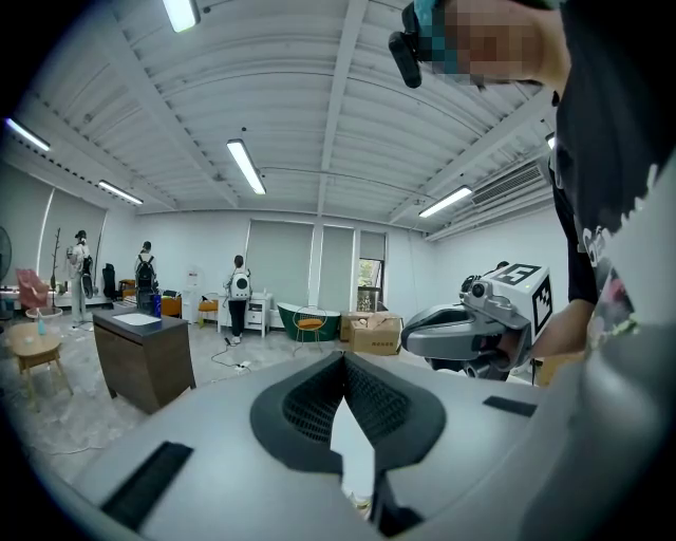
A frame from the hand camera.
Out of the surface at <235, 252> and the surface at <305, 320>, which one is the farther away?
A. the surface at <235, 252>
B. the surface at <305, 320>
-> A.
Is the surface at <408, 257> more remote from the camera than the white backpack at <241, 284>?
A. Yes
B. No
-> A.
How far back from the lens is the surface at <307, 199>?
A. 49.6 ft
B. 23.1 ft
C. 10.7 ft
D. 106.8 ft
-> C.
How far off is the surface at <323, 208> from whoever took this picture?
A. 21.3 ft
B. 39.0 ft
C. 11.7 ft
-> C.
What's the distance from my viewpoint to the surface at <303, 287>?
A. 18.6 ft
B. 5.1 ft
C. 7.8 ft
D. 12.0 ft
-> D.
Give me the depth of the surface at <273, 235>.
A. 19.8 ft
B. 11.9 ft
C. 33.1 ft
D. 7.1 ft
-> B.
